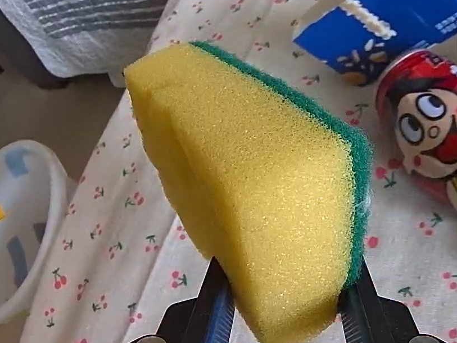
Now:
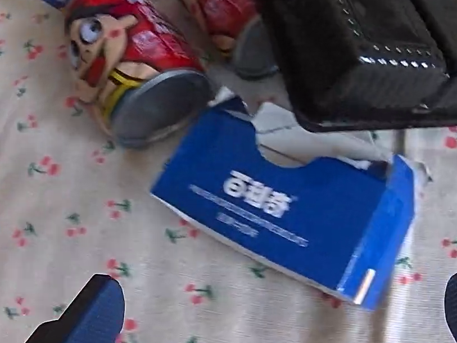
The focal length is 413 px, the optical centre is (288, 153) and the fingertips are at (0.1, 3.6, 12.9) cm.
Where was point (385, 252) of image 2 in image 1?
out of view
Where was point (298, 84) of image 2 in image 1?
out of view
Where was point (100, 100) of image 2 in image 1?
out of view
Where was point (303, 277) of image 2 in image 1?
out of view
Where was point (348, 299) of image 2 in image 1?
out of view
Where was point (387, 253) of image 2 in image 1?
out of view
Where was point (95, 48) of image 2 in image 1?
[444, 124]
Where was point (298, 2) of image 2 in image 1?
out of view
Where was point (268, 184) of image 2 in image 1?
out of view
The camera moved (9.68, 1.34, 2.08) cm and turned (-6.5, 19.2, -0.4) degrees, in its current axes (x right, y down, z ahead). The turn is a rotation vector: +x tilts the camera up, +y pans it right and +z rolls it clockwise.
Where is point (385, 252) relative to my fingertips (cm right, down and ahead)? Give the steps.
Match in image 1: out of view, so can't triangulate
Estimated depth ~ 15.8 cm
Right of the camera ~ 3.9 cm
Down from the camera ~ 3.9 cm
From the fingertips = (right, down, depth) - fingertips = (3.9, 3.9, 15.8) - (0.1, 3.6, 12.9) = (3.8, 0.3, 2.9) cm
If I closed now, would that point be between the fingertips? no
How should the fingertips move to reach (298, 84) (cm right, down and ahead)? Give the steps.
Match in image 1: out of view, so can't triangulate
Estimated depth ~ 14.9 cm
Right of the camera = (x - centre x) * depth / focal length = (298 - 288) * 14.9 / 413 = 0.4 cm
Down from the camera = (y - centre y) * depth / focal length = (84 - 153) * 14.9 / 413 = -2.5 cm
From the fingertips = (right, down, depth) - fingertips = (0.4, -2.5, 14.9) - (0.1, 3.6, 12.9) = (0.3, -6.1, 2.0) cm
If I closed now, would that point be between the fingertips? no
